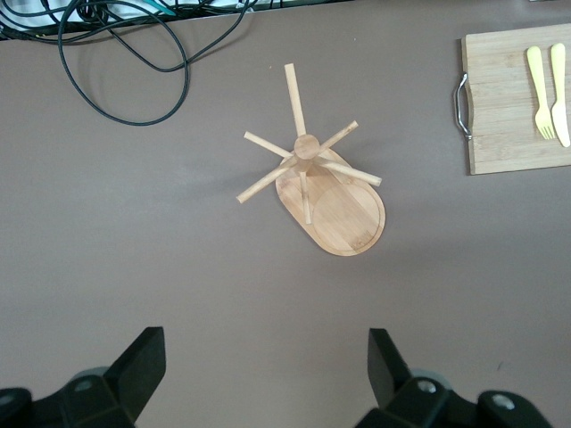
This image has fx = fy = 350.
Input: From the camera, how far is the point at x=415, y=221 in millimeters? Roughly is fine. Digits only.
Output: 622
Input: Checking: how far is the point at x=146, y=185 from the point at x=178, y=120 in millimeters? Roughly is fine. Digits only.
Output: 129
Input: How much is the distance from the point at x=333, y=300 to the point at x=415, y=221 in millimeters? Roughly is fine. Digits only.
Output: 205
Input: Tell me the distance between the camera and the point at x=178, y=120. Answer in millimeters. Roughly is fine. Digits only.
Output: 614
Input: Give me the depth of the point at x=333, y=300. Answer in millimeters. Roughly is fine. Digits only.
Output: 631
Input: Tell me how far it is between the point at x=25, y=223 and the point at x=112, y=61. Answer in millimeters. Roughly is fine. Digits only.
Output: 334
